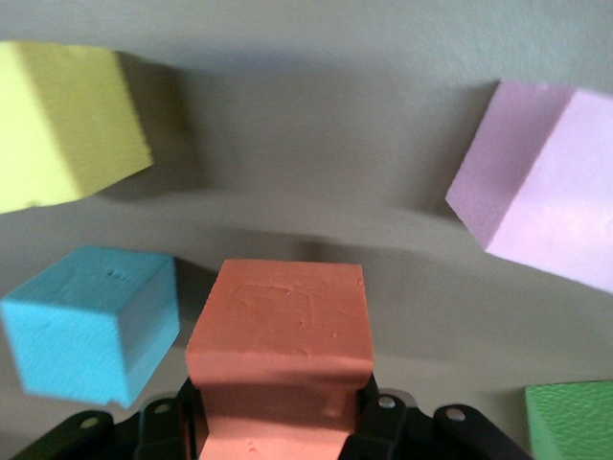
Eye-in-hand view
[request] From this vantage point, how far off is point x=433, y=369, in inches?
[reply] Estimated at 9.1 inches.
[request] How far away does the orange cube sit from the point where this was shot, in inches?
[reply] 5.1 inches.
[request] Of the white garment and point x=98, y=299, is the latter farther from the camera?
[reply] I can't tell, because I don't see any white garment.
